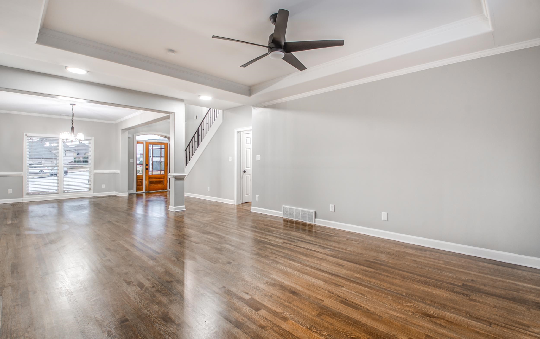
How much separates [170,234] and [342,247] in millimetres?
2757

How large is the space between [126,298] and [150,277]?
0.40 m

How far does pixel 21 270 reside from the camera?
2.68 metres

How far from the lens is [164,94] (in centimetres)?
565

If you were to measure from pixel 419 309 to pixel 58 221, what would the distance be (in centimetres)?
624

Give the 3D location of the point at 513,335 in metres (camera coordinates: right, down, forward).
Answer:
(1.68, 1.15, 1.71)

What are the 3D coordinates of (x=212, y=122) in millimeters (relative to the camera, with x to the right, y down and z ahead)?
(-2047, -1674, 8773)

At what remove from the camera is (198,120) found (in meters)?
9.91

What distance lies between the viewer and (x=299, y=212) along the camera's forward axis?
5125mm

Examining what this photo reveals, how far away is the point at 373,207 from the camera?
407 cm

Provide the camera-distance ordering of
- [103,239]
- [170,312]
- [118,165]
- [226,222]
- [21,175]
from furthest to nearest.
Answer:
[118,165], [21,175], [226,222], [103,239], [170,312]

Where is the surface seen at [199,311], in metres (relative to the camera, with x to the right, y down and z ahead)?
(-0.57, 1.13, 1.97)

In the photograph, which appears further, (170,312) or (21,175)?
(21,175)

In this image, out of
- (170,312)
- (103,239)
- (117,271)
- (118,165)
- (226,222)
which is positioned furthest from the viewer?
(118,165)

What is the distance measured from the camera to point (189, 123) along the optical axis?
1034cm

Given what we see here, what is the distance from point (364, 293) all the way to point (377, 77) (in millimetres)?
3255

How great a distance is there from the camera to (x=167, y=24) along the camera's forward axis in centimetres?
291

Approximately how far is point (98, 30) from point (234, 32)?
1657 mm

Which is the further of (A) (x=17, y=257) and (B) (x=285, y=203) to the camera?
(B) (x=285, y=203)

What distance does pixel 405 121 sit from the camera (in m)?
3.73

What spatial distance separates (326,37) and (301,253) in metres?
2.86

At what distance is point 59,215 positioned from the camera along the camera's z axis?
5.52 meters
